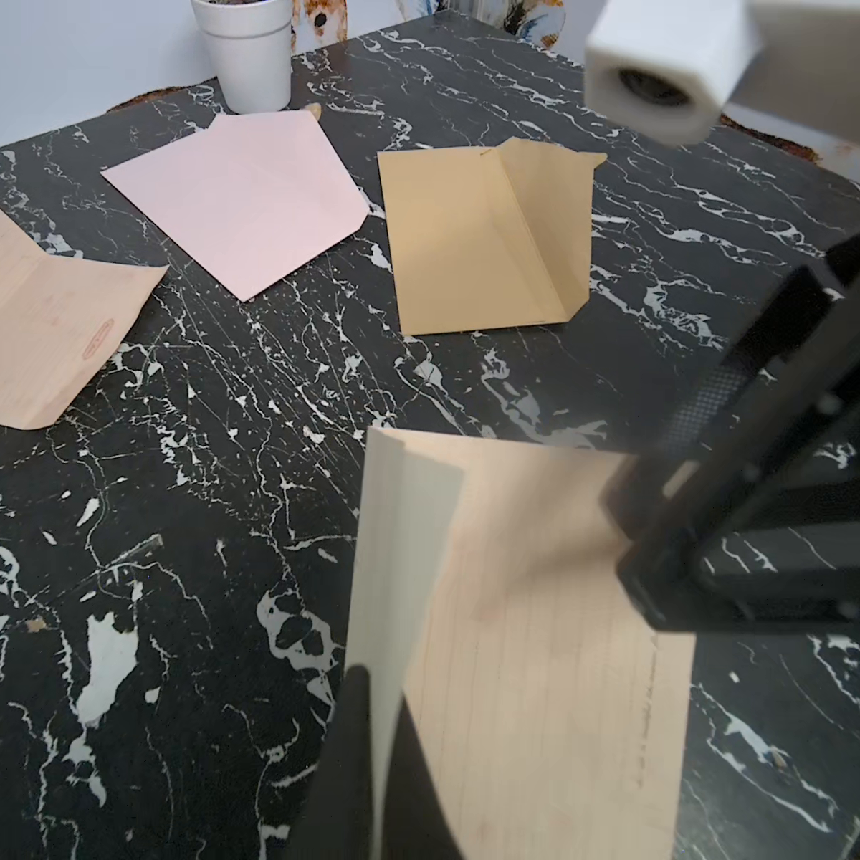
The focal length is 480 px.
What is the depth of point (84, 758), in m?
0.190
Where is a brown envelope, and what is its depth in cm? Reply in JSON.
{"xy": [486, 213], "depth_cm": 38.3}
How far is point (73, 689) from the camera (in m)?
0.203
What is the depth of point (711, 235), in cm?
36.8
